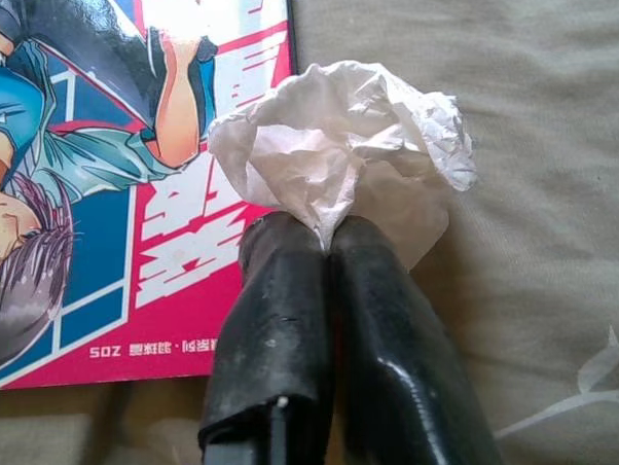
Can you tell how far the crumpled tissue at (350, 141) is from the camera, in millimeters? 102 mm
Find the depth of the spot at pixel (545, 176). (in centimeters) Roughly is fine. 15 cm
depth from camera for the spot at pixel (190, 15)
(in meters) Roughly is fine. 0.14 m
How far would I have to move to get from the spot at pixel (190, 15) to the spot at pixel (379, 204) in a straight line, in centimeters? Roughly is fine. 10 cm
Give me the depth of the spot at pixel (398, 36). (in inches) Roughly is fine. 6 in
